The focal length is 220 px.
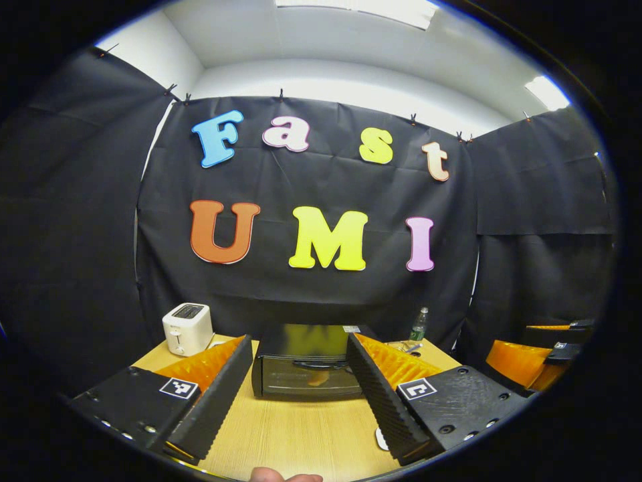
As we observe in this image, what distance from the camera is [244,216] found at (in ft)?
2.66

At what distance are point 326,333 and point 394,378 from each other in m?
0.48

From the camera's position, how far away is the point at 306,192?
86.1 cm

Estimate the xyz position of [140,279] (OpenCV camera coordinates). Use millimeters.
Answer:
(-756, 178, 648)

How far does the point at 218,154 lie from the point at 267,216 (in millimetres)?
400

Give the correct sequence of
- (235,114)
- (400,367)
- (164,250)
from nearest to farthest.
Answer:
(400,367)
(164,250)
(235,114)

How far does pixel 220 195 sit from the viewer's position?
31.36 inches

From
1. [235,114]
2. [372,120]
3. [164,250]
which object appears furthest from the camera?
[372,120]

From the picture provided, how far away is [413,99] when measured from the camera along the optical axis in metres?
0.99

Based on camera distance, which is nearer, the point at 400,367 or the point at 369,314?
the point at 400,367

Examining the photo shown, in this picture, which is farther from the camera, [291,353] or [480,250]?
[480,250]

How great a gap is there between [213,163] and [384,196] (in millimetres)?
778

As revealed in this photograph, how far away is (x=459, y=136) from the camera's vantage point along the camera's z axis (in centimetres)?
95.5

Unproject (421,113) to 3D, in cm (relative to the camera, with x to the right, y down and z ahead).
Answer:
(64.4, -90.4, 99.8)

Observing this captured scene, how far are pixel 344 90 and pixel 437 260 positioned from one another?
114.6 centimetres

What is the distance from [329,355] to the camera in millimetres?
395

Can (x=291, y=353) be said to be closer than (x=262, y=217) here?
Yes

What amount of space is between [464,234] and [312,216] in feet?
2.51

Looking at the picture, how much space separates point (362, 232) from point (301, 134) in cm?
57.7

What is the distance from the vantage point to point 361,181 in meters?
0.90

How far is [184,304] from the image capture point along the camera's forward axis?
0.60m

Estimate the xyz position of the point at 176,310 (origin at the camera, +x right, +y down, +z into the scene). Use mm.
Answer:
(-453, 248, 526)

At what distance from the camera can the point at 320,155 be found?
0.87 meters
